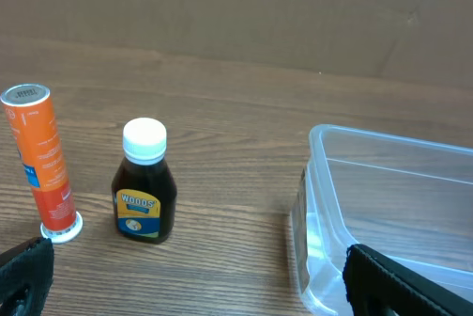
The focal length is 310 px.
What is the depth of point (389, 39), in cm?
55.5
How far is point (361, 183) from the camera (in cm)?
27.8
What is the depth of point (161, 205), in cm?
23.4
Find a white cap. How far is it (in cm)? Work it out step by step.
Pixel: (144, 143)
Opposite edges: (144, 118), (144, 165)
Apparent span = 165 - 118 = 47 px
True span ≈ 3.3 cm
Distance = focal length * true span / apparent span = 310 * 3.3 / 47 = 21.8 cm
